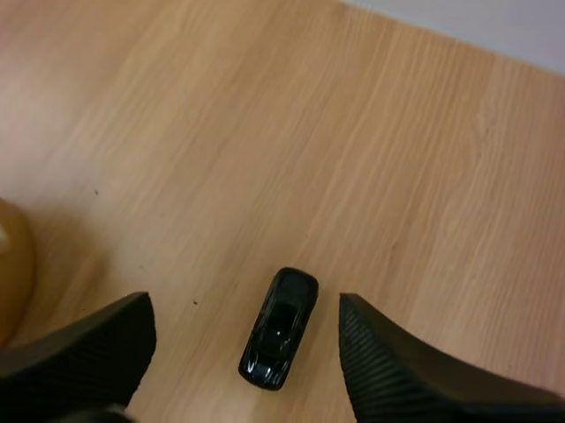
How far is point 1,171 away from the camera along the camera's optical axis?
24.1 cm

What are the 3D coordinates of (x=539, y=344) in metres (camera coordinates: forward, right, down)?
(0.203, 0.153, 0.078)

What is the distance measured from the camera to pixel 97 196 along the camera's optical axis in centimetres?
23.4

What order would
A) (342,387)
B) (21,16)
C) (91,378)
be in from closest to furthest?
(91,378) → (342,387) → (21,16)

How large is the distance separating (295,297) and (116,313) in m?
0.115

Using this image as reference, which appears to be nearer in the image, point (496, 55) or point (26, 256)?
point (26, 256)

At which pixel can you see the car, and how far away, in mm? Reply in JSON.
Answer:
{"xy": [280, 329], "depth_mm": 187}

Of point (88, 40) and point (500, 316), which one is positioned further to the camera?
point (88, 40)

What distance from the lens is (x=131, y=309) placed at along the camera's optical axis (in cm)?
10.0

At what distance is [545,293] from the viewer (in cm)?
21.2

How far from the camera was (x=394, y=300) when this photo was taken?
0.212 metres

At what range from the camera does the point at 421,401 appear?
6.1 centimetres

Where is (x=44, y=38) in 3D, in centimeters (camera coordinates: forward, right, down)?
(27.6, -19.6, -14.5)

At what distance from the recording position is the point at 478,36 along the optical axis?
0.865 ft

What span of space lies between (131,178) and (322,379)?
0.595 ft

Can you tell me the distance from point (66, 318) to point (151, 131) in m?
0.137

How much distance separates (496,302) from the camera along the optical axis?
0.210 meters

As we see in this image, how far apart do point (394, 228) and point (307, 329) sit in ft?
0.282
